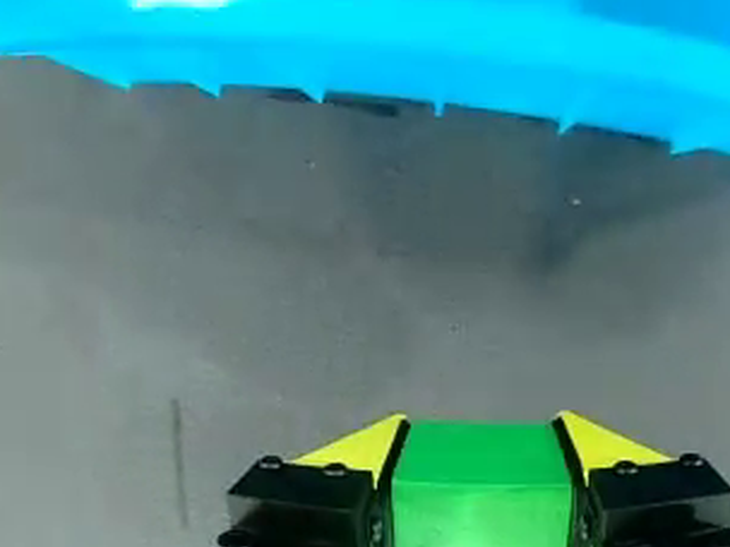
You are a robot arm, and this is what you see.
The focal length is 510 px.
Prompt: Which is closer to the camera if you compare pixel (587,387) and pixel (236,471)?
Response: pixel (587,387)

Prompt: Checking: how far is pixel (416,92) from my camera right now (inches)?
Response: 4.8

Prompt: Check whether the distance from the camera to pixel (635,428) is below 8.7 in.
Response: yes

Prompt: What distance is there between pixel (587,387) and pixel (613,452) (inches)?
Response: 2.0

